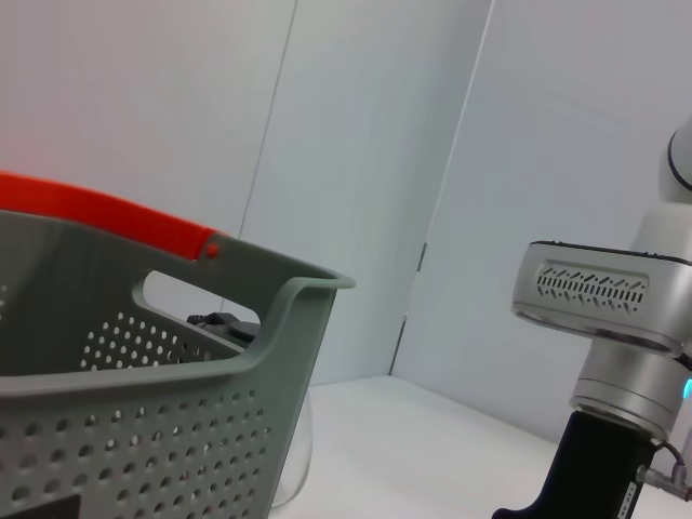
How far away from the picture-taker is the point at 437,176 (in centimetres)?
94.8

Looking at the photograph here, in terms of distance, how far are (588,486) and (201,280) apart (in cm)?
26.7

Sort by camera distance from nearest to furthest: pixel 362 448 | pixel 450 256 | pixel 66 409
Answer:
pixel 66 409, pixel 362 448, pixel 450 256

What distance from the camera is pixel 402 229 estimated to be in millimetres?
906

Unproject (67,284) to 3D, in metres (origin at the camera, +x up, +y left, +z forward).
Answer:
(-0.014, 0.184, 0.450)

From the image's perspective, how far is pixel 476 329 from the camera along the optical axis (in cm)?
92.9

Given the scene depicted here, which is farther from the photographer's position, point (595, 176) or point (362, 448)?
point (595, 176)

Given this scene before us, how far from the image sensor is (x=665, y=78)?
83.5 cm

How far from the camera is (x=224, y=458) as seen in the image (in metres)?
0.281

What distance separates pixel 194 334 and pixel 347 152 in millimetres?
399

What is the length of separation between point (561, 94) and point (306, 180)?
1.333 feet

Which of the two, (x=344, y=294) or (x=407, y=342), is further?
(x=407, y=342)

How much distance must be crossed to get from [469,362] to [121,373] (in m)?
0.765

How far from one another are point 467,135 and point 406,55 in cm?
19.2

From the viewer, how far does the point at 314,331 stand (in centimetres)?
31.4

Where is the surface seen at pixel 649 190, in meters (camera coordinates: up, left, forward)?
(0.093, -0.389, 0.835)

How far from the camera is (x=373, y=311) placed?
0.902 metres

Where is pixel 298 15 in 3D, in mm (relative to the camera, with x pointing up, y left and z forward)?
(239, 39, 634)

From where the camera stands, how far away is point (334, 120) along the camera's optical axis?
72.3 centimetres

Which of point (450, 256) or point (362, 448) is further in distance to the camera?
point (450, 256)

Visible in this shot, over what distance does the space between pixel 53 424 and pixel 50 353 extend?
27.2cm

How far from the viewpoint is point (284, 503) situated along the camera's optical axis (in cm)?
49.4

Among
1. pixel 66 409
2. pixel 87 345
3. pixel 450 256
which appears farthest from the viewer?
pixel 450 256
